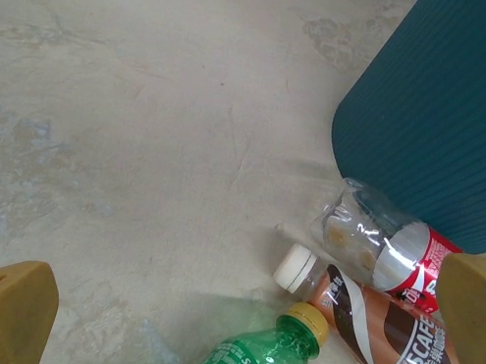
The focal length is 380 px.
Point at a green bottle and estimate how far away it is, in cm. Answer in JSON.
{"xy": [284, 348], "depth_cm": 22.3}
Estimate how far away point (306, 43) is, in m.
0.440
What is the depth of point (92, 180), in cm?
27.8
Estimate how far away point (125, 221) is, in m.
0.270
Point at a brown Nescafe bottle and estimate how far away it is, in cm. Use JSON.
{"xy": [393, 338], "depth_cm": 23.7}
